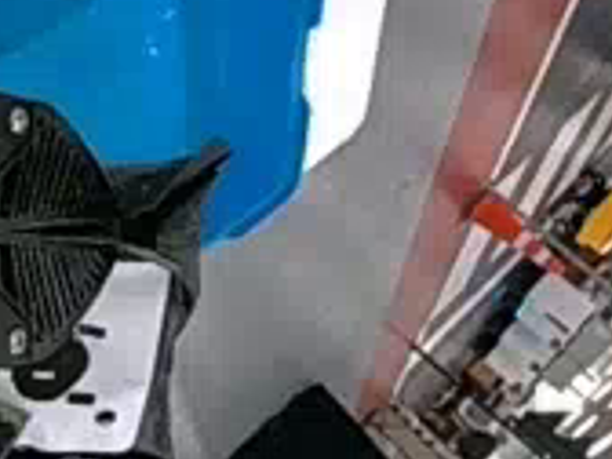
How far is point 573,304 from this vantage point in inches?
257.33

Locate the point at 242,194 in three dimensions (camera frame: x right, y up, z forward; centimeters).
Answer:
(-5.2, 2.9, 66.4)

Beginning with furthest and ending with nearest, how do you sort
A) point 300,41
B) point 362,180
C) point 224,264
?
point 362,180
point 224,264
point 300,41

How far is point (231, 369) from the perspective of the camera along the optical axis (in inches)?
147.86

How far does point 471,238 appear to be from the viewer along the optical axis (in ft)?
18.237

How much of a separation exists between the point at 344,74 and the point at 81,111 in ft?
0.988

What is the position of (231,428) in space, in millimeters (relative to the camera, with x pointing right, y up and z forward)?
(-407, -1101, 4405)

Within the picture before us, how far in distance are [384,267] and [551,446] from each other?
13.007ft

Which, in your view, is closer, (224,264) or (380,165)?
(224,264)

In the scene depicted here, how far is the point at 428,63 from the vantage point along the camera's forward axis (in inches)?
120.19

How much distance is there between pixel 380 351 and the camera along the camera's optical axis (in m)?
5.892

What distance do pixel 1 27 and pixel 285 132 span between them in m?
0.291

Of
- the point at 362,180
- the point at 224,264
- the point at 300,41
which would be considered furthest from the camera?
the point at 362,180

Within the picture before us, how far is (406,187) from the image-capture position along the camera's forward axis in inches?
151.74

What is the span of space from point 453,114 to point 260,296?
1.233 metres

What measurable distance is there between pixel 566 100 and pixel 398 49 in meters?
2.493

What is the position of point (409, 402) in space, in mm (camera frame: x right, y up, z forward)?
(1048, -1738, 7862)

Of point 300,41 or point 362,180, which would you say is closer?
point 300,41

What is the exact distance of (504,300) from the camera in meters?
7.495

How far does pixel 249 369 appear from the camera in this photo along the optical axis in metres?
3.935

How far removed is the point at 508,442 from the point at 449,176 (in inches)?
181.06

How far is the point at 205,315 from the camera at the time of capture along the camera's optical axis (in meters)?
3.131
